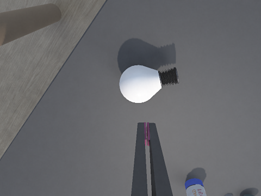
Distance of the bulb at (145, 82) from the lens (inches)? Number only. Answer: 9.7
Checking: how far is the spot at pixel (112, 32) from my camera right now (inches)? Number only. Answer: 10.4
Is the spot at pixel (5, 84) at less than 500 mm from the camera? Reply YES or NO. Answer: NO.
